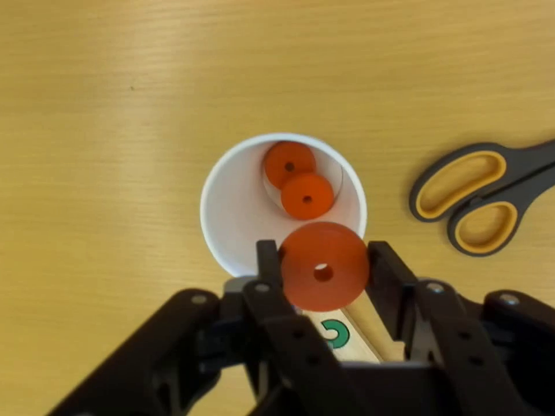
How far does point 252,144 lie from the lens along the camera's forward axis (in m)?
0.219

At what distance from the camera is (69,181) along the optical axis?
0.364 m

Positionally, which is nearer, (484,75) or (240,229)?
(240,229)

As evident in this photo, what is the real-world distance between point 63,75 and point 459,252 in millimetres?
339

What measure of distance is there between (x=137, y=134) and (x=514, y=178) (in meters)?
0.279

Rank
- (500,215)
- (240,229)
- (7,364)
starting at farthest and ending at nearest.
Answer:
(7,364)
(500,215)
(240,229)

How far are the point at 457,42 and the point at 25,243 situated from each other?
401mm

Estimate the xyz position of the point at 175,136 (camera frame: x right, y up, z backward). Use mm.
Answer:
(-82, 58, -334)

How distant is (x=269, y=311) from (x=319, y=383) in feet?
0.114

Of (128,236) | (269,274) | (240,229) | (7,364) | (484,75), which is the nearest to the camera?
(269,274)

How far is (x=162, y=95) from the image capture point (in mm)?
326

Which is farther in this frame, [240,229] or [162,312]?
[240,229]

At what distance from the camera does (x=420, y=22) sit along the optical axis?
28.0 centimetres

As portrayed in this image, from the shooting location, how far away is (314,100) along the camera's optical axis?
307 mm

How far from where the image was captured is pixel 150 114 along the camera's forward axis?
0.332 m

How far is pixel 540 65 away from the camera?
0.908 feet

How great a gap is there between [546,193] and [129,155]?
31.0 centimetres

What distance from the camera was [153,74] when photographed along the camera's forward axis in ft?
1.055

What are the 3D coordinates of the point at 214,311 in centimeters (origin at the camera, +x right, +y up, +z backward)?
(-1.7, -2.9, -11.6)

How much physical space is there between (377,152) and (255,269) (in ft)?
0.461

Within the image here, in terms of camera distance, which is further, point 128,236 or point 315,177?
point 128,236

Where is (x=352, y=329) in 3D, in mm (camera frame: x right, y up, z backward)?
(60, -98, -346)

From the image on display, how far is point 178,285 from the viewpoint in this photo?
1.238 feet
